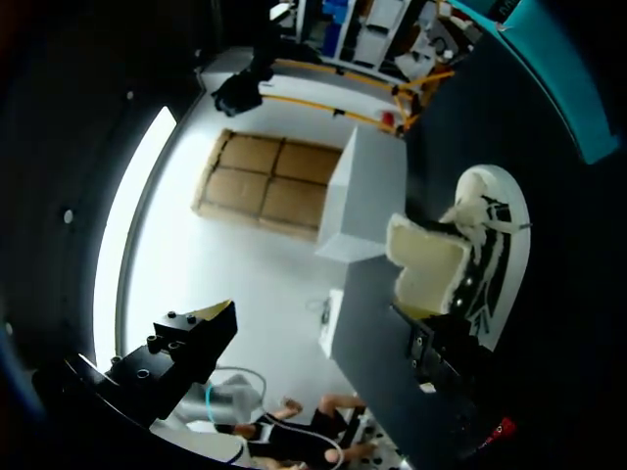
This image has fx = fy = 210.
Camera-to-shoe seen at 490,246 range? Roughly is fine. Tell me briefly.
About 5 in from the camera.
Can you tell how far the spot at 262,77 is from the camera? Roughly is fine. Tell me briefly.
Somewhere near 57 in.
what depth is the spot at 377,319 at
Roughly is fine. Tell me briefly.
Somewhere near 17 in.
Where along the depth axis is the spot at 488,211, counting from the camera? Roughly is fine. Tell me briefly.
Somewhere near 5 in.
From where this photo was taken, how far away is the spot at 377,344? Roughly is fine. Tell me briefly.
Depth: 15 in.
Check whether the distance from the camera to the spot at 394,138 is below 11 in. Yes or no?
no
